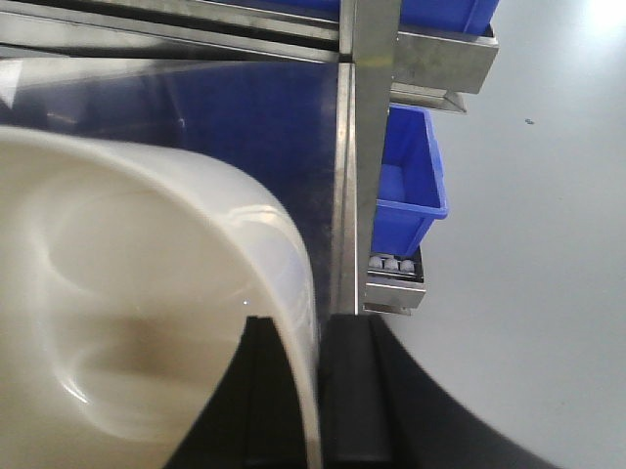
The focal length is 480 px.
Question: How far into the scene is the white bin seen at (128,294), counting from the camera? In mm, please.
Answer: 171 millimetres

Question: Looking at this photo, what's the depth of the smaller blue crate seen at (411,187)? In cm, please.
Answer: 122.5 centimetres

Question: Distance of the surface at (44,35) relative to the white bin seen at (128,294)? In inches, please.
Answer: 19.5 inches

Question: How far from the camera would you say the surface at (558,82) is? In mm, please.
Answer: 2041 millimetres

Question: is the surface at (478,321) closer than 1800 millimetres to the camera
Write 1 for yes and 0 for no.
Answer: 1

